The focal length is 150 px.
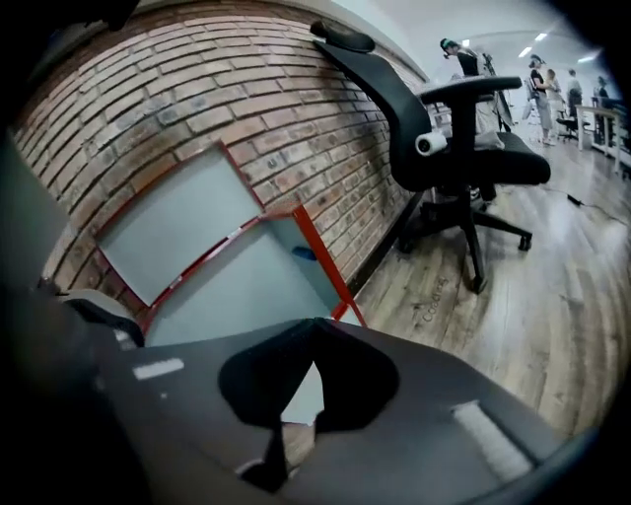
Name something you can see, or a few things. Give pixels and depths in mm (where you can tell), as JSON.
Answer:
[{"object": "box", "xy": [237, 285], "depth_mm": 325}, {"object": "chair", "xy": [444, 128]}]

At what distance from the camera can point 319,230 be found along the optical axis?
0.50 meters

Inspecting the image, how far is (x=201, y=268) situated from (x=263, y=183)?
0.26m

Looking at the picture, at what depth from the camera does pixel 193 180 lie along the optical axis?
10.16 inches

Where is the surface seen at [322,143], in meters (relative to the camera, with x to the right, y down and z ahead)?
(0.021, -0.360, 0.456)

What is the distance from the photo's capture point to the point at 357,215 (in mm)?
612

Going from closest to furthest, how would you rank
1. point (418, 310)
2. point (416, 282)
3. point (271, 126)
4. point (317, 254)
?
1. point (317, 254)
2. point (271, 126)
3. point (418, 310)
4. point (416, 282)

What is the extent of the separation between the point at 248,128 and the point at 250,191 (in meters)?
0.18

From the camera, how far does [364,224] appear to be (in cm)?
64.9

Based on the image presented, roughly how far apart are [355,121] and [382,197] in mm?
390

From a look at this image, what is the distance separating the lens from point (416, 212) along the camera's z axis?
0.94m

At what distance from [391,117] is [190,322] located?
82.0 cm

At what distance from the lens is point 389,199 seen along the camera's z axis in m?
0.77

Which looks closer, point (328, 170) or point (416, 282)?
point (328, 170)

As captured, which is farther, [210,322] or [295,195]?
[295,195]

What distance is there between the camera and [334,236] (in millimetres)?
547

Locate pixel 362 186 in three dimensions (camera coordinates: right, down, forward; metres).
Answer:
(0.198, -0.263, 0.608)

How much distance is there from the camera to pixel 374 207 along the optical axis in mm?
681
